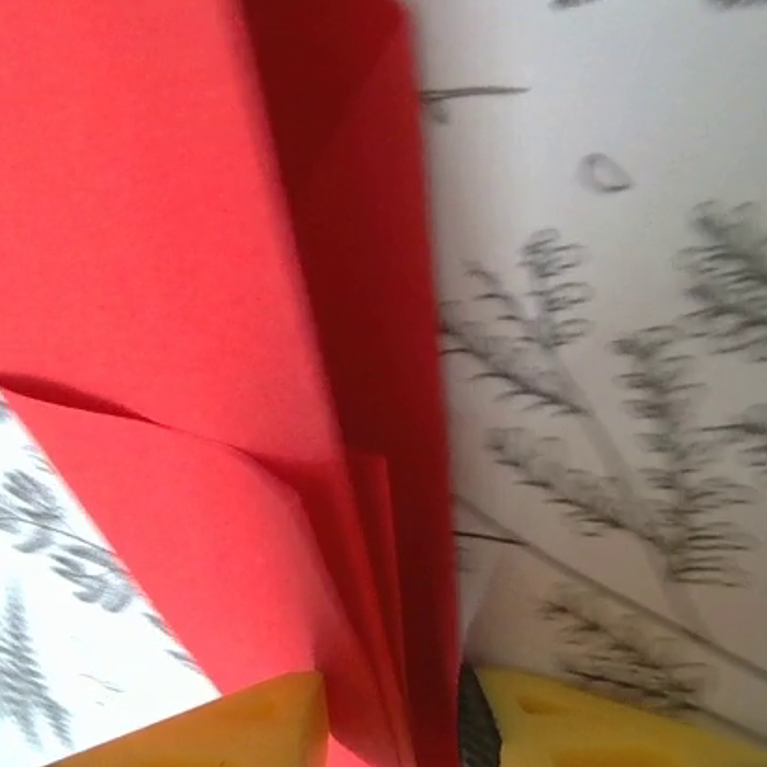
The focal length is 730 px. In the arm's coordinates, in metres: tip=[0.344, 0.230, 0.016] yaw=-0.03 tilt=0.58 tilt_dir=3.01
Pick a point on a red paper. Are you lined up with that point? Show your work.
Red paper: pixel (161, 257)
Going straight down, the gripper lands at: (398, 700)
Gap right in the image ≈ -0.037 m
Gap up in the image ≈ 0.054 m
Image right, in the arm's axes = (cos(yaw), sin(yaw)) = (cos(-0.03), sin(-0.03)) = (1.000, -0.030)
Image up, in the arm's axes = (-sin(yaw), cos(yaw)) = (0.030, 1.000)
Move = gap right * image right + gap up * image up = -0.037 * (1.000, -0.030) + 0.054 * (0.030, 1.000) = (-0.035, 0.055) m
Target = tip + move = (0.344, 0.230) + (-0.035, 0.055) = (0.309, 0.285) m
Distance to move = sqrt((-0.035)^2 + 0.055^2) = 0.065 m
Lined up (within 0.02 m)? 0.065 >= 0.02, so no
